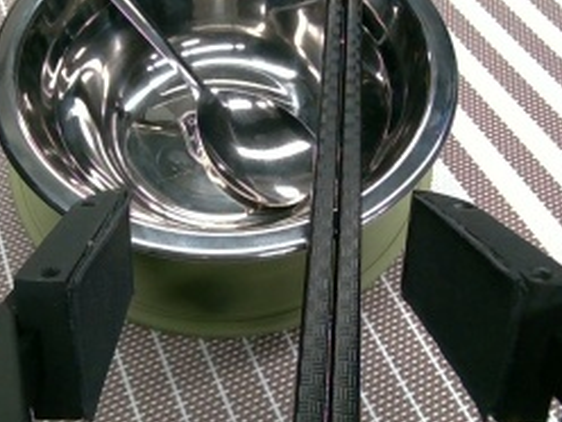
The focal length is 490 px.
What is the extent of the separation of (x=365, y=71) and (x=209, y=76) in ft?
0.20

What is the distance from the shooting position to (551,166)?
0.646ft

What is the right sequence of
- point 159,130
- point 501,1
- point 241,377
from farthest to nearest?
point 501,1
point 159,130
point 241,377

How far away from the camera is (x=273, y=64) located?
0.639 feet

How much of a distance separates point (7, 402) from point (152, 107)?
0.489ft

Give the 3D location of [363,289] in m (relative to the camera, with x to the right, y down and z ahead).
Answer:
(0.026, 0.025, 0.163)

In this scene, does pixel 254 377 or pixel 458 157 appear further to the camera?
pixel 458 157

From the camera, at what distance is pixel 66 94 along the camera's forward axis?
0.16 metres

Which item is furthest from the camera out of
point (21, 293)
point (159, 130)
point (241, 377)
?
point (159, 130)

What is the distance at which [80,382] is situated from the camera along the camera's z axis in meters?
0.07

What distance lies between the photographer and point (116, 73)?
0.579 feet

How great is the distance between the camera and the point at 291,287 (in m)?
0.15

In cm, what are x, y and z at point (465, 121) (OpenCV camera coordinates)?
(7.3, -3.6, 20.3)

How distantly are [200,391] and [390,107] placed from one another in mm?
106

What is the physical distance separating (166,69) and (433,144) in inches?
4.20

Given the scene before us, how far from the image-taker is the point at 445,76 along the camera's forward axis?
0.14m

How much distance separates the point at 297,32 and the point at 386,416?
0.14 m

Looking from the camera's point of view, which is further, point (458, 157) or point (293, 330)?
point (458, 157)

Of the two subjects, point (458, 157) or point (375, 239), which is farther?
point (458, 157)

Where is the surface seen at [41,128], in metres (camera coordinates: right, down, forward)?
(-0.069, -0.024, 0.134)

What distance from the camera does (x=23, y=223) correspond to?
0.17 m

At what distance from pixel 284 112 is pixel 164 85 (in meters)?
0.05

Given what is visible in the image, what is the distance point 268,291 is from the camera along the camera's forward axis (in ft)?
0.51
